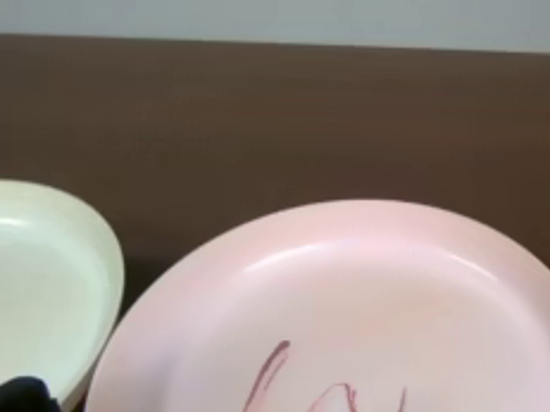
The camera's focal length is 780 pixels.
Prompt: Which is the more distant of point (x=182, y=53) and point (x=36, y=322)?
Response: Point (x=182, y=53)

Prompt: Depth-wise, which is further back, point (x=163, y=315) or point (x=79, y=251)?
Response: Point (x=79, y=251)

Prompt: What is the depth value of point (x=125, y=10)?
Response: 61.4 cm

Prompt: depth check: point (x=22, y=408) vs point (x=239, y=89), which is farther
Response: Point (x=239, y=89)

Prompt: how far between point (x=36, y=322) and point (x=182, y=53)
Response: 30.6 cm

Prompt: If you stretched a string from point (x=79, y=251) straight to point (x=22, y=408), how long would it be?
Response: 29.4 cm

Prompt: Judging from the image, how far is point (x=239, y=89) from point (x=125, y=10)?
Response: 12.6 cm

